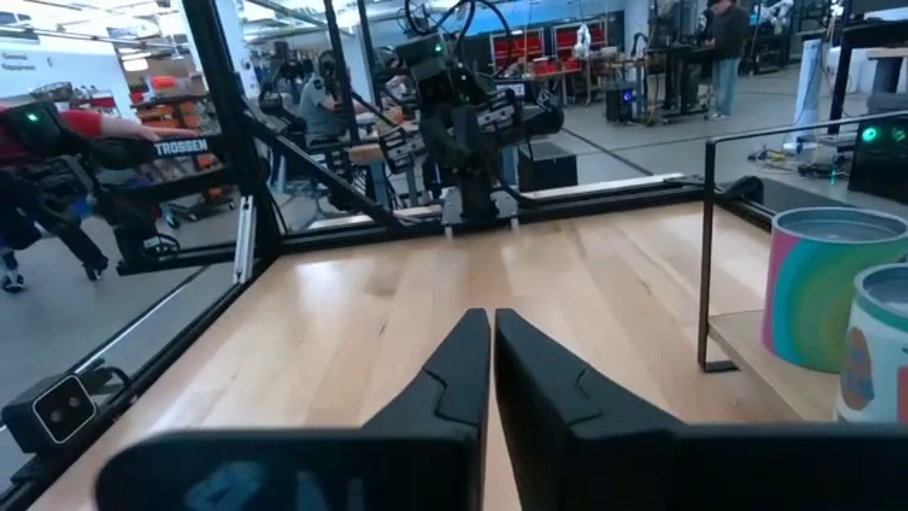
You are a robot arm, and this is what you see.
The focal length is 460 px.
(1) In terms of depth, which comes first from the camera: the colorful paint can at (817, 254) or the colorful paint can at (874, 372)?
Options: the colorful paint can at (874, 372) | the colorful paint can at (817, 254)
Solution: the colorful paint can at (874, 372)
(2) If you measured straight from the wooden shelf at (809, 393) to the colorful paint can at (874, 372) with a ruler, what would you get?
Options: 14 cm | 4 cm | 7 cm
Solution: 7 cm
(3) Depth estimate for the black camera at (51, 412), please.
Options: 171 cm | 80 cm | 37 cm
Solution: 37 cm
